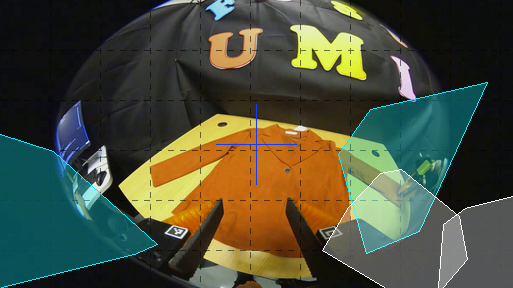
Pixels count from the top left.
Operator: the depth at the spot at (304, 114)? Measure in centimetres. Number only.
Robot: 60.6
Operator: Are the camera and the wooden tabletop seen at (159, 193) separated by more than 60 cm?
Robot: No
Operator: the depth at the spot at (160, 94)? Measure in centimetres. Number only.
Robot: 65.3
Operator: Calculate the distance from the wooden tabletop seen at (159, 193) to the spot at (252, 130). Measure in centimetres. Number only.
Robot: 48.9
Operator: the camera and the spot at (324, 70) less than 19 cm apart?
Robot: No
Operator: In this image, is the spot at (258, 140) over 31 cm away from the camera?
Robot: Yes
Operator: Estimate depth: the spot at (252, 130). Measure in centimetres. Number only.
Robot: 62.2
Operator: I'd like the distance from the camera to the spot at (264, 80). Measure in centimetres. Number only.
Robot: 56.4
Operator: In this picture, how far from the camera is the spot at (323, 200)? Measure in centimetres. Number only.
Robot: 28.4
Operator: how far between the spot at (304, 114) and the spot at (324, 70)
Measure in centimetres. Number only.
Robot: 26.7
